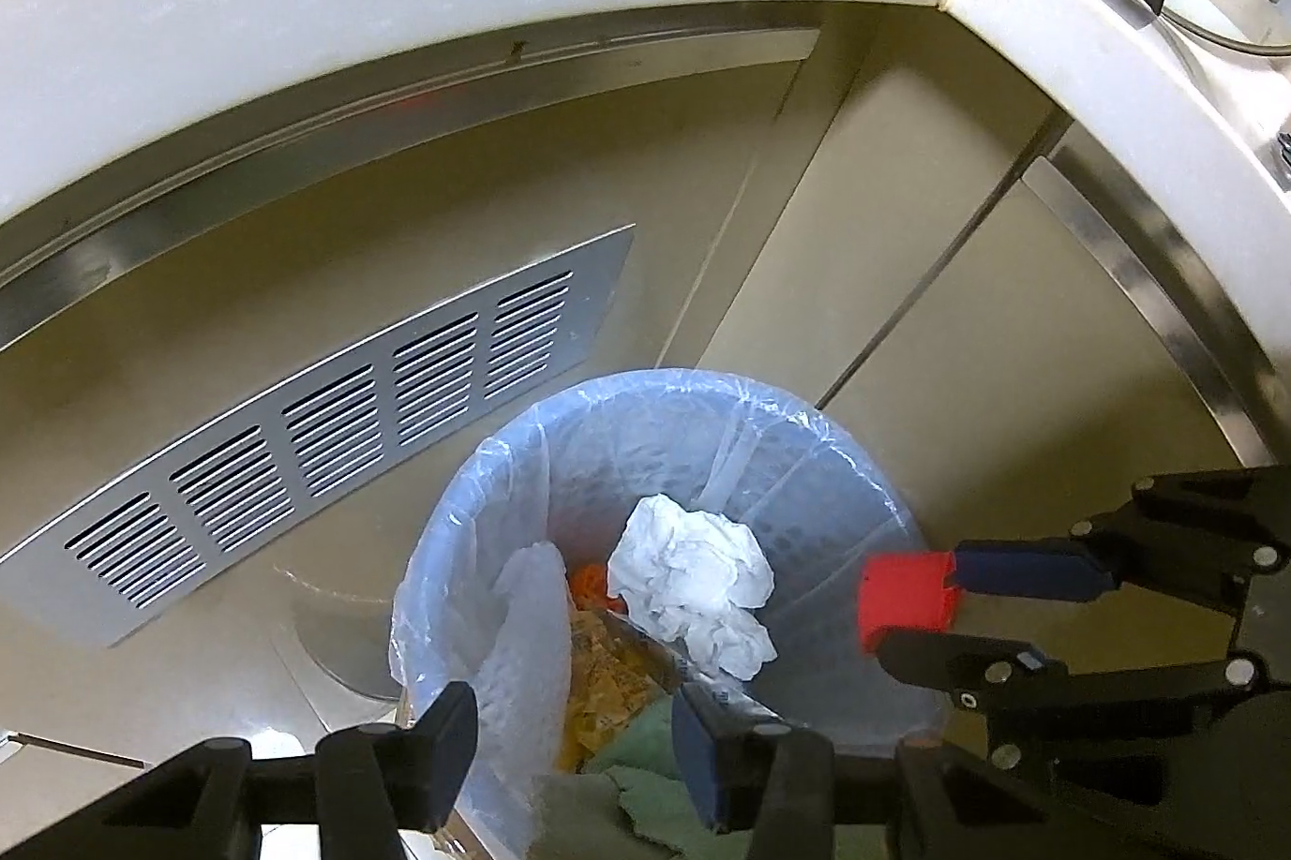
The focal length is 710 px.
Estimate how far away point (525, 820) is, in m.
0.25
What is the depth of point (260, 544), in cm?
23.5
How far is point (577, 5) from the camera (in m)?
0.10
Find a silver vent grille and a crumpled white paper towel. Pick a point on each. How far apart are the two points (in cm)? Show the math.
Silver vent grille: pixel (316, 441), depth ~ 20.9 cm
Crumpled white paper towel: pixel (691, 582), depth ~ 36.3 cm
Difference in the image plane ~ 14.9 cm
Depth difference = 36.3 - 20.9 = 15.4 cm
Distance = sqrt(difference in the image plane**2 + depth difference**2) = sqrt(14.9**2 + 15.4**2) = 21.4 cm
